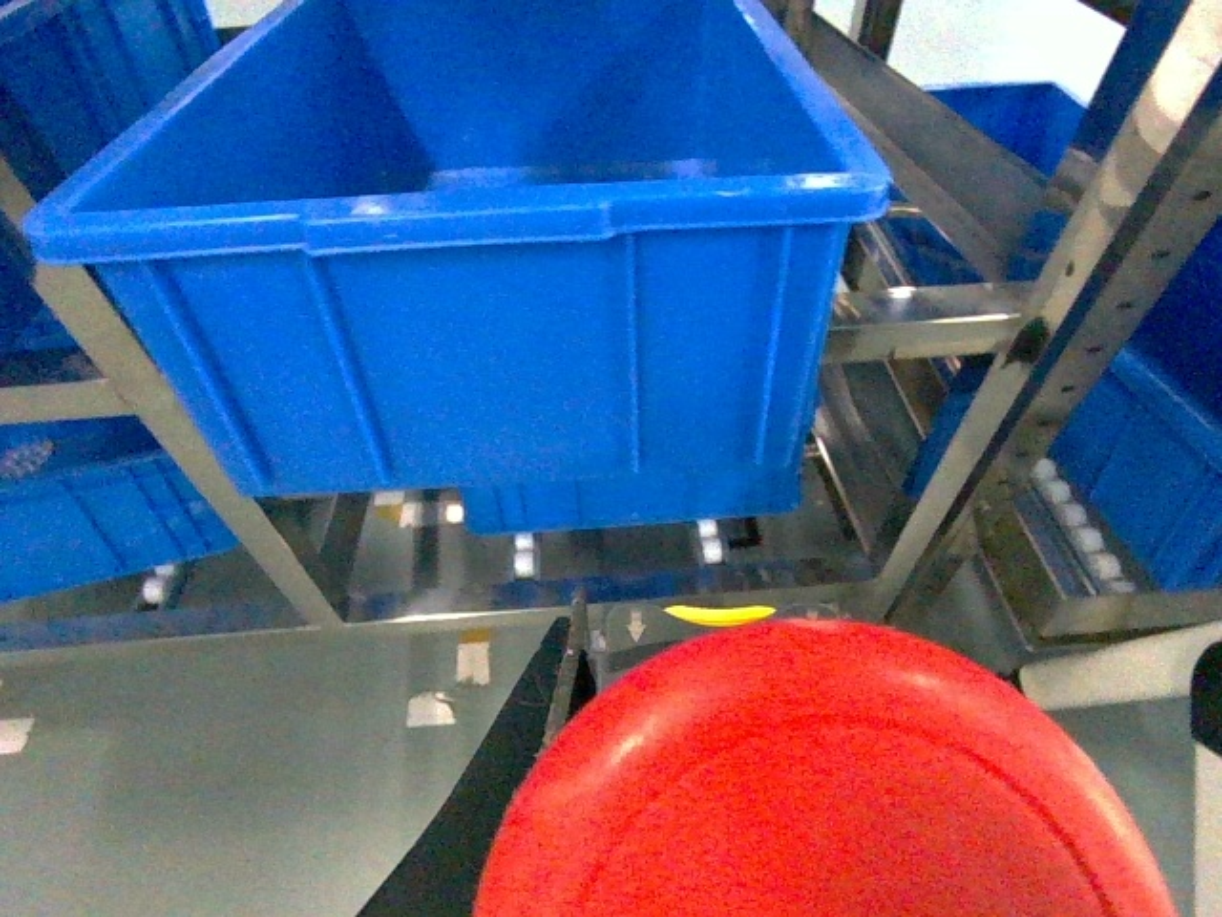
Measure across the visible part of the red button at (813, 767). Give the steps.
True size ~ 5.2 cm
Edge pixels: (533, 767), (1096, 767)
Size in pixels = 1096 - 533 = 563 px
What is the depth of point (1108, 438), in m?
0.811
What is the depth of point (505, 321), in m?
0.349
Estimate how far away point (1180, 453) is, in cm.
71.5
